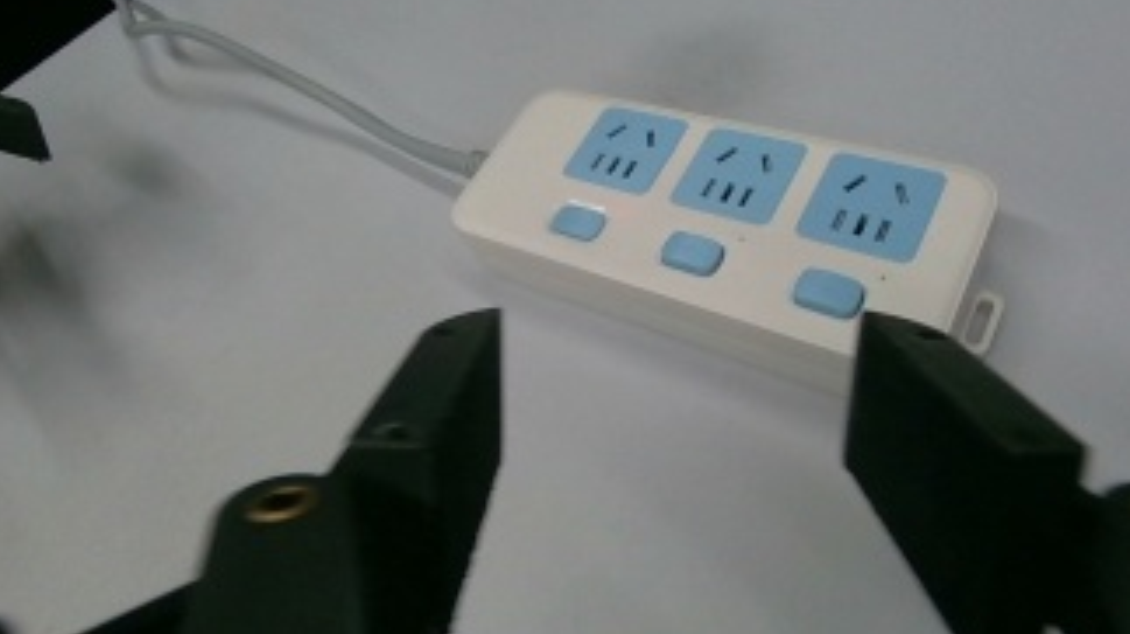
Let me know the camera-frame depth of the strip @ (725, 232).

about 22.9 cm

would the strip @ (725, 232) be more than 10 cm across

no

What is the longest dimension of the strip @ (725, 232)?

about 16.5 cm

